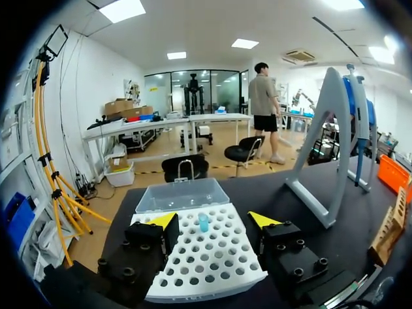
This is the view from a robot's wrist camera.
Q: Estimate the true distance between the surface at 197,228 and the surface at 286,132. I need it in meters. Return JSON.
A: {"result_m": 4.77}
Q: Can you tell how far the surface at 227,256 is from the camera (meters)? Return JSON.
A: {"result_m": 0.10}
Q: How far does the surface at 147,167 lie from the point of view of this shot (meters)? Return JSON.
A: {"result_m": 2.10}
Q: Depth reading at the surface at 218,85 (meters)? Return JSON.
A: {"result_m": 5.27}
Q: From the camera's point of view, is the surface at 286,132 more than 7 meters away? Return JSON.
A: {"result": false}
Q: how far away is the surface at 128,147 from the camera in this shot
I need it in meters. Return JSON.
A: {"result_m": 2.64}
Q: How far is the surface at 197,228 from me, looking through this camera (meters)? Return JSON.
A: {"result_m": 0.13}
